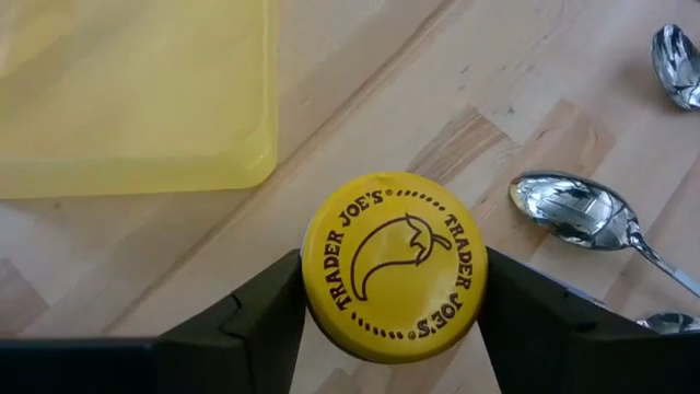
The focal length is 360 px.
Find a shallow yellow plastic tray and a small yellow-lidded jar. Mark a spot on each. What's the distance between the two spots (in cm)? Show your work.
Shallow yellow plastic tray: at (139, 93), depth ≈ 21.8 cm
Small yellow-lidded jar: at (395, 251), depth ≈ 8.6 cm
Offset across the image ≈ 16.3 cm
Depth offset = 21.8 - 8.6 = 13.2 cm
Total distance = sqrt(offset across the image^2 + depth offset^2) = sqrt(16.3^2 + 13.2^2) = 21.0 cm
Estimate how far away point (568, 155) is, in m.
0.217
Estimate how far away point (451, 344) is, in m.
0.085
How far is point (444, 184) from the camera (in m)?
0.210
